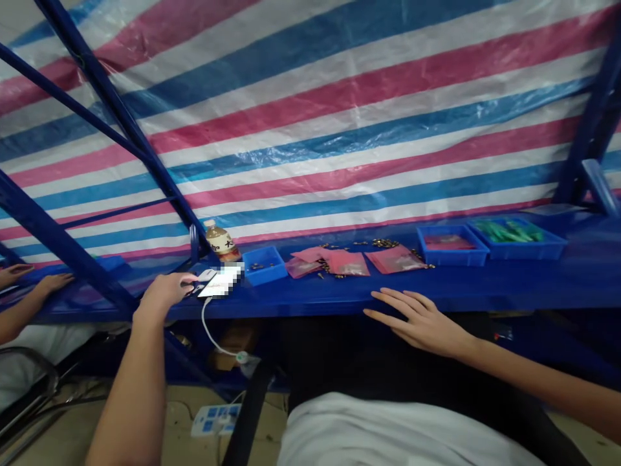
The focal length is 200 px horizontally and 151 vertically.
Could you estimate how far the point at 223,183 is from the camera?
68.8cm

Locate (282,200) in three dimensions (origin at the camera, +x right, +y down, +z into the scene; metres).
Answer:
(-0.098, -0.146, 0.692)

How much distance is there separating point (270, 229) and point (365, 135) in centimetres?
49.5

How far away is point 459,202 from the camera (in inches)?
26.28

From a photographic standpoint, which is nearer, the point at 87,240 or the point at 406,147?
the point at 406,147

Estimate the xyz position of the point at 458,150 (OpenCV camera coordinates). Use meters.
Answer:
(0.393, -0.291, 0.590)

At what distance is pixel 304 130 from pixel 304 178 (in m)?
0.166

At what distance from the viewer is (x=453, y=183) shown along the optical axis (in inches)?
25.53

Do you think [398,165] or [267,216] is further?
[267,216]

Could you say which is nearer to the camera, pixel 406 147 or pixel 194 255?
pixel 406 147

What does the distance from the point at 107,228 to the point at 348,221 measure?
981 millimetres

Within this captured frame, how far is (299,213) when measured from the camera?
750 millimetres

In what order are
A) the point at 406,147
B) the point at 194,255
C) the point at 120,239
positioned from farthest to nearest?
the point at 120,239 > the point at 194,255 > the point at 406,147

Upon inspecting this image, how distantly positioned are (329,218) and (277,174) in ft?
0.851

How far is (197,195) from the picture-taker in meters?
0.715

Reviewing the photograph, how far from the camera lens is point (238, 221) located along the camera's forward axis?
0.774m

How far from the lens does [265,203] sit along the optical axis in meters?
0.712

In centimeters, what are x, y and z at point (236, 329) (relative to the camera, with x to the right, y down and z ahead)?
(-32.6, 56.0, 86.2)

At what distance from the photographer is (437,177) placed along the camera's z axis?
64.8 centimetres

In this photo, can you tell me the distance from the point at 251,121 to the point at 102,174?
657mm

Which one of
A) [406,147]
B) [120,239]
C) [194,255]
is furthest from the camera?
[120,239]

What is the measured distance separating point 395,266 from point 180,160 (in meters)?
0.768

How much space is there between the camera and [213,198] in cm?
73.0
